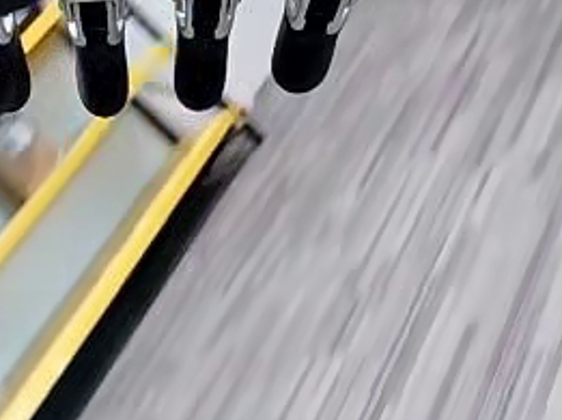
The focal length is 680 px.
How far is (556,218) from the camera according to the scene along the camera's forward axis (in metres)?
1.038

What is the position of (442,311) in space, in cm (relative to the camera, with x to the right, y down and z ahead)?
(22.9, 14.7, 103.9)

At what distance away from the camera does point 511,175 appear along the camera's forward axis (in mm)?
1159

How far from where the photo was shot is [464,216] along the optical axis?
3.791 ft

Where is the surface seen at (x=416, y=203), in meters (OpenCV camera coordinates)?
(0.234, -0.011, 1.257)

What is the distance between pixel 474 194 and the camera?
117.6cm

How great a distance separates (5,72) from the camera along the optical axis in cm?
6.7

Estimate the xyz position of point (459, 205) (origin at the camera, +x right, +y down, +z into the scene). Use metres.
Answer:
(0.286, -0.007, 1.177)

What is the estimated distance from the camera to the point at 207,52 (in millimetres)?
189

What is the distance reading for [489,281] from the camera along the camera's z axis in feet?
3.366

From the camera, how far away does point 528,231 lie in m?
1.050

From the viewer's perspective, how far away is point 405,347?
102.9 cm
